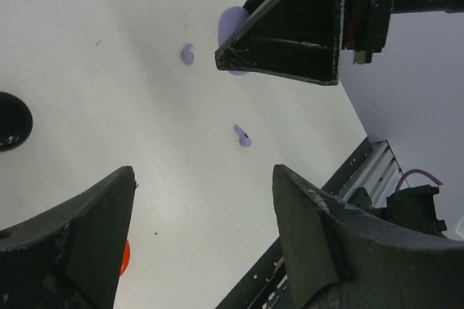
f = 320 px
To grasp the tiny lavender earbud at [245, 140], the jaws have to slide right.
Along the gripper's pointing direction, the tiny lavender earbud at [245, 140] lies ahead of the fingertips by 18.1cm.
